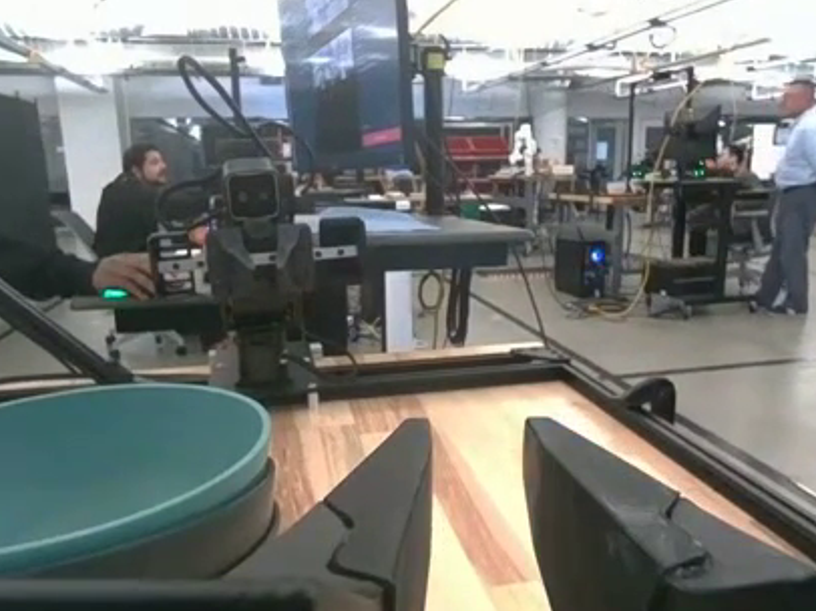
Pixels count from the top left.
Looking down the gripper's axis, the fingertips are behind the top blue bowl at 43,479 by 5.6 inches.
For alignment with the top blue bowl, the direction of travel is left.
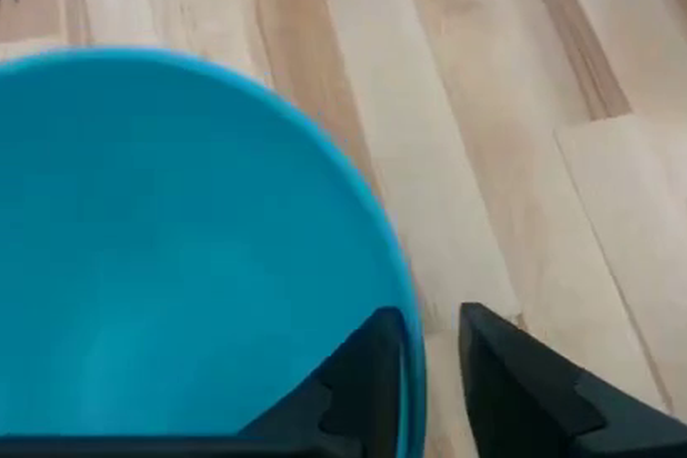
Looking down the gripper's axis, the fingertips are behind the blue bowl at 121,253 by 2.0 inches.
For alignment with the blue bowl, the direction of travel is left.
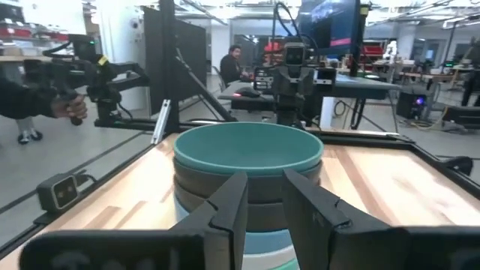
Looking down the gripper's axis, the fingertips are behind the top blue bowl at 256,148 by 7.4 inches.
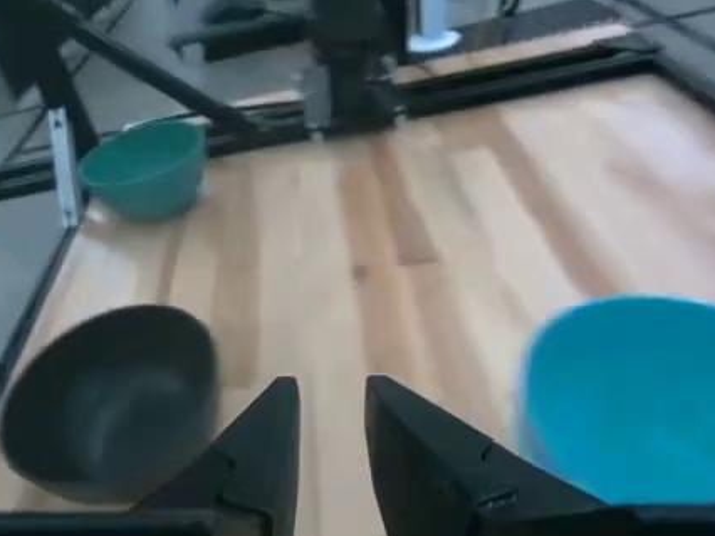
Looking down the gripper's axis, the fingertips are behind the black bowl at 111,407 by 10.4 inches.
